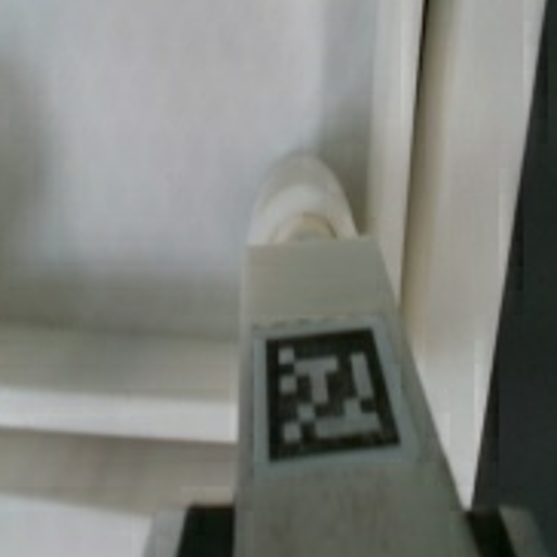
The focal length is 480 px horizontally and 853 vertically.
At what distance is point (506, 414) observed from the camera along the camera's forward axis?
0.160 meters

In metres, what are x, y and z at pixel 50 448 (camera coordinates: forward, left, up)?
(0.143, 0.065, -0.027)

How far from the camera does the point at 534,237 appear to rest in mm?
150

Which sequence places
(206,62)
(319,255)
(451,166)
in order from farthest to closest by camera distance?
(206,62) → (451,166) → (319,255)

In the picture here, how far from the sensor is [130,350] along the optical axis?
150 millimetres

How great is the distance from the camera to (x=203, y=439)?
0.136 meters

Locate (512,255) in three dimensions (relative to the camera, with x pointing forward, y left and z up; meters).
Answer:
(0.151, -0.075, 0.004)

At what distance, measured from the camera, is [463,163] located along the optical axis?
12.0cm

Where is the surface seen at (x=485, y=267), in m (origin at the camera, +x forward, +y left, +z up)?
(0.125, -0.054, 0.002)

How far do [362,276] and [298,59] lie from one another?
6.2cm

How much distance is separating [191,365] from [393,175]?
0.067 m

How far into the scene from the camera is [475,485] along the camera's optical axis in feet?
0.541

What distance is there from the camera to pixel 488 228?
0.123 meters

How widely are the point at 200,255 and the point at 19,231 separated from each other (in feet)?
0.177

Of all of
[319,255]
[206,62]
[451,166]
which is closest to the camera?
[319,255]

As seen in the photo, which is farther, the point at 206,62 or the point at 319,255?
the point at 206,62

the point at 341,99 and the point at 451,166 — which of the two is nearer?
the point at 451,166

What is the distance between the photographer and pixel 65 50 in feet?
0.470

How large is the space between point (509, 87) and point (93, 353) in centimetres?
12.3

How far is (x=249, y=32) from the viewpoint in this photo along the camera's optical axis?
14.1cm

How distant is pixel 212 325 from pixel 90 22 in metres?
0.061

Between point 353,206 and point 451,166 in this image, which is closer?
point 451,166

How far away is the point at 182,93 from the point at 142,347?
4.5 centimetres
